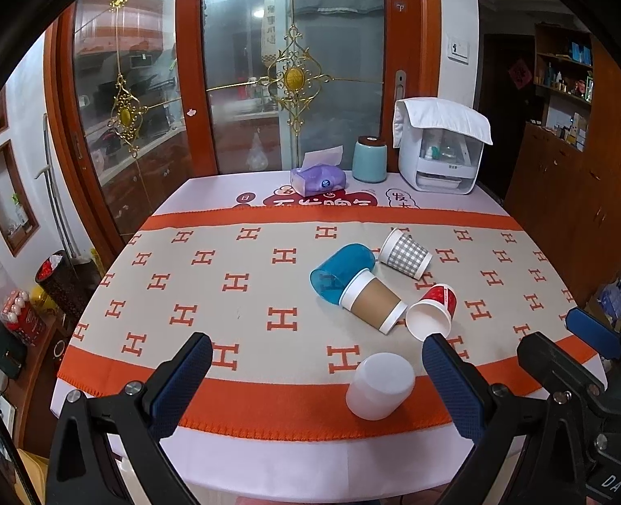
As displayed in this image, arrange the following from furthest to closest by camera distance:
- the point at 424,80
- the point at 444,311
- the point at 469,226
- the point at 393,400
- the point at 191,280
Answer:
1. the point at 424,80
2. the point at 469,226
3. the point at 191,280
4. the point at 444,311
5. the point at 393,400

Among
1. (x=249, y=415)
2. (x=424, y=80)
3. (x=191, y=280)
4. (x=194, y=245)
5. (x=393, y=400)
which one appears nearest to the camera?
(x=393, y=400)

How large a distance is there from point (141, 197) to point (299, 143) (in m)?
0.81

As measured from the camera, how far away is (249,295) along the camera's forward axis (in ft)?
1.36

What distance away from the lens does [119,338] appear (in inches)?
12.97

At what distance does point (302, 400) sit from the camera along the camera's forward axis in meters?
0.28

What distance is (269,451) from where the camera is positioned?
0.22 meters

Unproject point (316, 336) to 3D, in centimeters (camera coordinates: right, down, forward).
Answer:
(0.9, 12.3, 35.2)

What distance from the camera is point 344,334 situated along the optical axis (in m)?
0.35

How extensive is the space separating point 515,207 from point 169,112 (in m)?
2.58

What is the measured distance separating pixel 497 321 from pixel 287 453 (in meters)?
0.40

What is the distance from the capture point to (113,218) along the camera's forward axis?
39.83 inches

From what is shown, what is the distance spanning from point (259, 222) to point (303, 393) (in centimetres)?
40.9

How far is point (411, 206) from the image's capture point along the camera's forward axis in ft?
2.12

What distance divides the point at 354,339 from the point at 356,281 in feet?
0.28

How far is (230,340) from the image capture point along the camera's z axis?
1.134 ft

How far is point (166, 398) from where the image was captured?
65 millimetres

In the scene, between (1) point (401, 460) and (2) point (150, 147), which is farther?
(2) point (150, 147)

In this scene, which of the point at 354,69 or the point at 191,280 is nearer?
the point at 191,280

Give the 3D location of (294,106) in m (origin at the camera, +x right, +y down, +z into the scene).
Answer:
(-0.055, -0.491, 0.741)

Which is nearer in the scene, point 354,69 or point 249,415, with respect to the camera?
point 249,415

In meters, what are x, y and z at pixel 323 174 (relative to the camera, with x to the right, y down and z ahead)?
(0.035, -0.217, 0.676)

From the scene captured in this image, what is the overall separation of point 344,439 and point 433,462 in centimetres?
12.3
